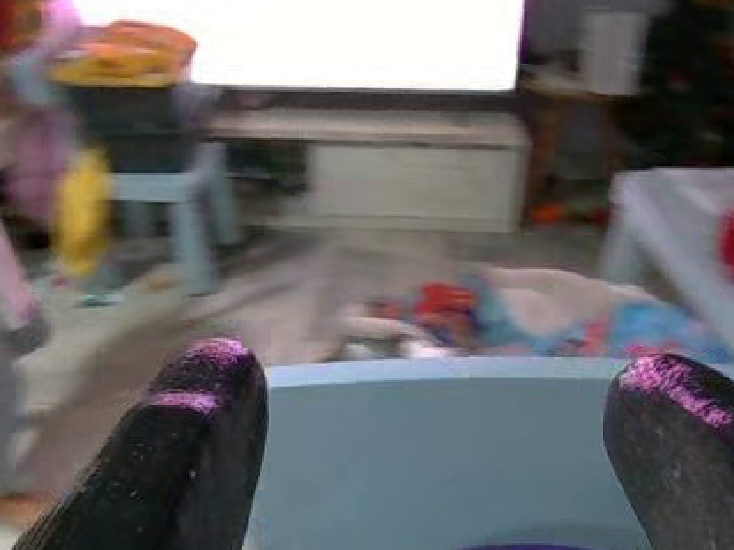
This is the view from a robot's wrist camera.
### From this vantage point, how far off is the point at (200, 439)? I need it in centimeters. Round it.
7 cm.

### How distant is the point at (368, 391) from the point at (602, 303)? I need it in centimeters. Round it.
85 cm.

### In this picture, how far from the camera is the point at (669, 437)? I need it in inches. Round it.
3 in.

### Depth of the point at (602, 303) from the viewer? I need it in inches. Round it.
48 in.

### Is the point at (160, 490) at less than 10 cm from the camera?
Yes.

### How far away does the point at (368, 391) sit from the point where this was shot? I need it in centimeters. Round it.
46 cm.

